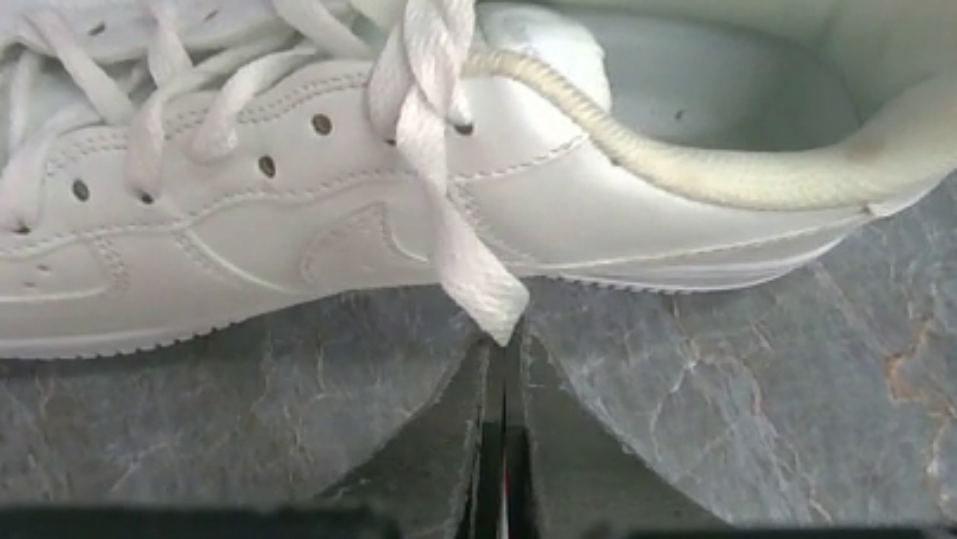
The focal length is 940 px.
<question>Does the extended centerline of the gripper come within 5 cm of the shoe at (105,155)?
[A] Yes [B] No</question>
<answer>B</answer>
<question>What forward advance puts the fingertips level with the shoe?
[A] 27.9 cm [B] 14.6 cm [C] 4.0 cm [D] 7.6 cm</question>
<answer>C</answer>
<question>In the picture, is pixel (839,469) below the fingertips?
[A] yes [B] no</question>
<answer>A</answer>
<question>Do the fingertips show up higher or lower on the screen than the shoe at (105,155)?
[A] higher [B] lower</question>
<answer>B</answer>
